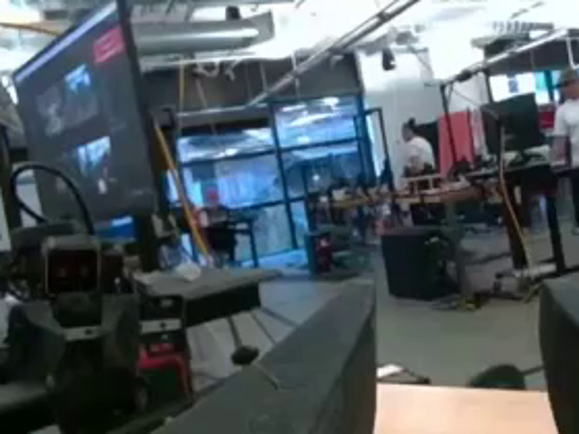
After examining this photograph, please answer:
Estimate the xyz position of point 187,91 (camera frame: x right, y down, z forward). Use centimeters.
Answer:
(-75.6, -95.7, 528.1)

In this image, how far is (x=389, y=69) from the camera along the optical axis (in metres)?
5.183

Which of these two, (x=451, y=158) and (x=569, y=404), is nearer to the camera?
(x=569, y=404)

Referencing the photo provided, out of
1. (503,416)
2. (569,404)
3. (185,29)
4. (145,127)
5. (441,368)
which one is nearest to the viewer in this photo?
(569,404)

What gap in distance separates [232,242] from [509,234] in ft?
6.771

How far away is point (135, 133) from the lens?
1.149 m

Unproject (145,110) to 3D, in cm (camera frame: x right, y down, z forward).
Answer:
(-22.9, -17.5, 114.3)

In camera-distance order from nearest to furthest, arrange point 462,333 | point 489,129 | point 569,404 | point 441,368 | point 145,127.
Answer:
point 569,404
point 145,127
point 441,368
point 462,333
point 489,129

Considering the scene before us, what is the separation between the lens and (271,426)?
0.063 metres

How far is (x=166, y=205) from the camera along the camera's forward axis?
1.141 metres

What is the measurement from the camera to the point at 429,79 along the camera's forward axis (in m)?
5.154

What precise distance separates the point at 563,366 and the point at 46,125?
146.0 cm

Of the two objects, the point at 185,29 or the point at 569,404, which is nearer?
the point at 569,404

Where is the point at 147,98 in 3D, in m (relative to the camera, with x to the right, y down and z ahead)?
(-0.228, -0.197, 1.154)

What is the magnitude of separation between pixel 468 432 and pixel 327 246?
4797 millimetres

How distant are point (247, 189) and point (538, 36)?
255.8cm

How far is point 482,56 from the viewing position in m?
5.052

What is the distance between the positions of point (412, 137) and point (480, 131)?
587 millimetres

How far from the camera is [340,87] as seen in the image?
5.238 m

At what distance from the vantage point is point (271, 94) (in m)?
5.269

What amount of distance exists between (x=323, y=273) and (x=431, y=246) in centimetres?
85.9

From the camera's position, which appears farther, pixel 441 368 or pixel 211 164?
pixel 211 164

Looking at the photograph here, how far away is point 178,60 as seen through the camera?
5251mm
